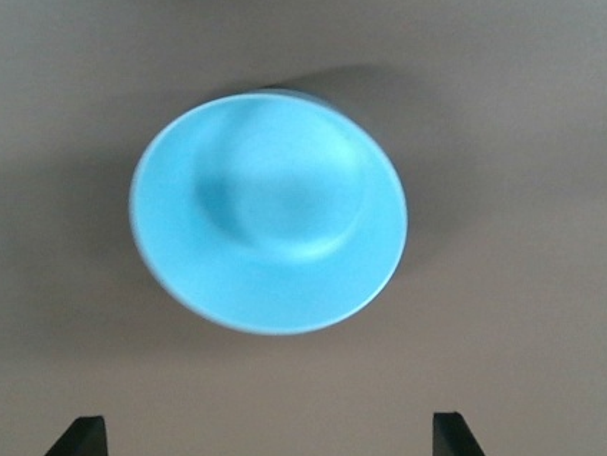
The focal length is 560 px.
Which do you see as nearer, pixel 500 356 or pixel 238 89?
pixel 238 89

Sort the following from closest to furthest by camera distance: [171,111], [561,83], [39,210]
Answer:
[561,83]
[171,111]
[39,210]

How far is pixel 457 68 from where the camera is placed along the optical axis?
9.77 inches

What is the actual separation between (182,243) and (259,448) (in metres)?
0.20

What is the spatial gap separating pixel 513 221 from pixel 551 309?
0.06m

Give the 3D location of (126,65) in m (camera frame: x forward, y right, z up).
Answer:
(0.260, -0.083, 0.077)

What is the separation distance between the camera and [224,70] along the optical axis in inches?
10.15

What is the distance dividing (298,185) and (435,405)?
0.595 feet

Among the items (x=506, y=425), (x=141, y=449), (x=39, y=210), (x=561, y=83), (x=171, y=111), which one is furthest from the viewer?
(x=141, y=449)

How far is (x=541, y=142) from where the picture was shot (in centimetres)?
26.3

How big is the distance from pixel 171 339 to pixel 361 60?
20.7 cm

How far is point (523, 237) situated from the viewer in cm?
29.0

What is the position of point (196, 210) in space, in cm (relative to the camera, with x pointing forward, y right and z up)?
(28.1, -5.4, 0.9)

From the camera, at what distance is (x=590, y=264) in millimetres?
295

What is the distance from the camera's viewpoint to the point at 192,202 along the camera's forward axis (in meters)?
0.28

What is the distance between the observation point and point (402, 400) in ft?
1.18

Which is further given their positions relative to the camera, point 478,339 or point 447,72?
point 478,339

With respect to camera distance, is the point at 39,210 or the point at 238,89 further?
the point at 39,210

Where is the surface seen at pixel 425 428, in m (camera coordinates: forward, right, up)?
(0.370, 0.082, -0.134)

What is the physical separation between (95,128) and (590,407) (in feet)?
1.11

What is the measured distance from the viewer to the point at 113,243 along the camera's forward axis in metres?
0.32

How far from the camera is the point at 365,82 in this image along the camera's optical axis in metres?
0.26

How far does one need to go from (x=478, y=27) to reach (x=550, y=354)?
199 mm
